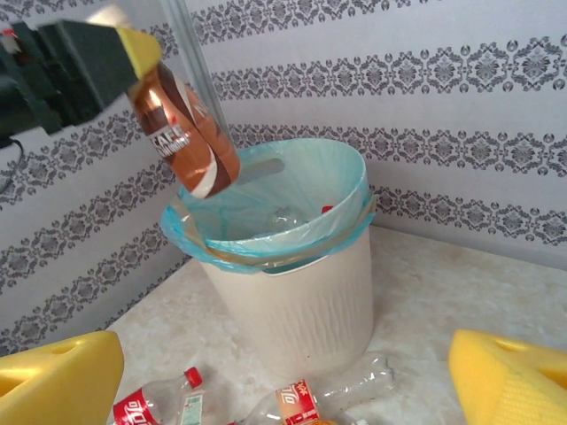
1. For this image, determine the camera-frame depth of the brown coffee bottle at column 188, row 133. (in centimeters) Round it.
approximately 29 cm
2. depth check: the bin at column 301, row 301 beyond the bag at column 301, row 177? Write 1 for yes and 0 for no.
0
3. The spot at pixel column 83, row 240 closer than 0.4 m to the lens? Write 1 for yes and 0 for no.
0
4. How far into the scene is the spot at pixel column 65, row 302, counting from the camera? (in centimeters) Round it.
approximately 73 cm
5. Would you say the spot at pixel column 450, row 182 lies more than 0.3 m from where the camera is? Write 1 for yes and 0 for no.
1
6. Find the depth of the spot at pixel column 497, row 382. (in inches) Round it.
approximately 3 in
